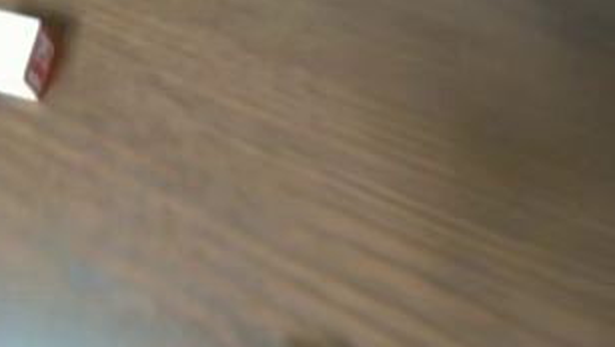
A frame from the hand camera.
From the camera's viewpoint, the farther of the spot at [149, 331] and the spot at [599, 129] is the spot at [599, 129].
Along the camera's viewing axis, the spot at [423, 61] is 33 cm out.
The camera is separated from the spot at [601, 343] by 31 cm.
